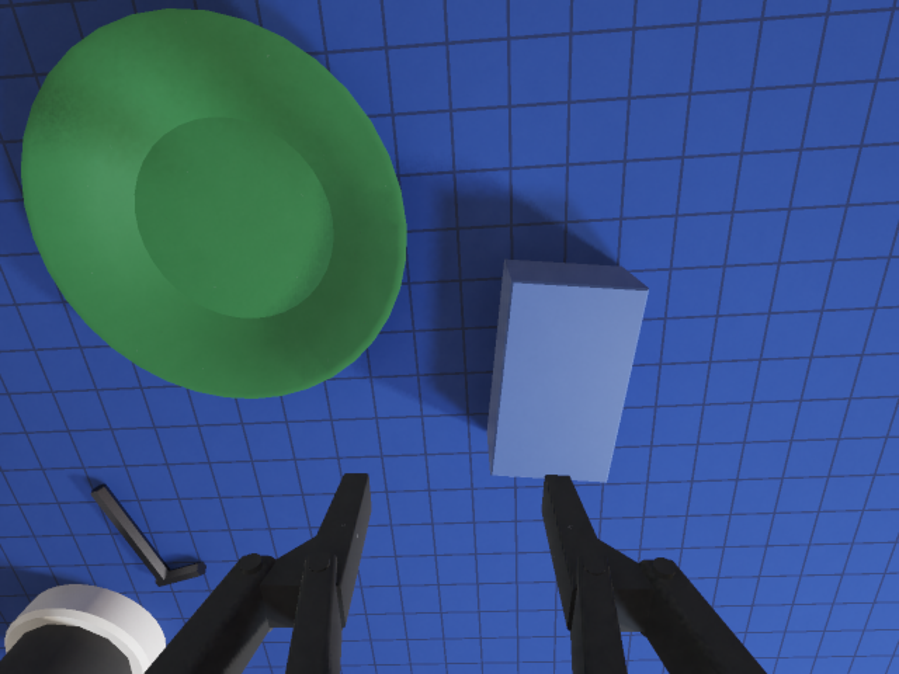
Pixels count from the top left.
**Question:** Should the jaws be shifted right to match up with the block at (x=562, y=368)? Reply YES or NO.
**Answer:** YES

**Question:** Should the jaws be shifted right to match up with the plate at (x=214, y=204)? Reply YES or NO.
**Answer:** NO

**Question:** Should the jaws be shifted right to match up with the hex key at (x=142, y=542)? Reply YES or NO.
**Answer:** NO

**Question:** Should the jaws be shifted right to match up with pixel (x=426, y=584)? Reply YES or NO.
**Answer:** NO

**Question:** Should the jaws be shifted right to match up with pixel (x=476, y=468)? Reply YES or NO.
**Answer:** YES

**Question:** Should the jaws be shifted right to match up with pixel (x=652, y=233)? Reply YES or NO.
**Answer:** YES

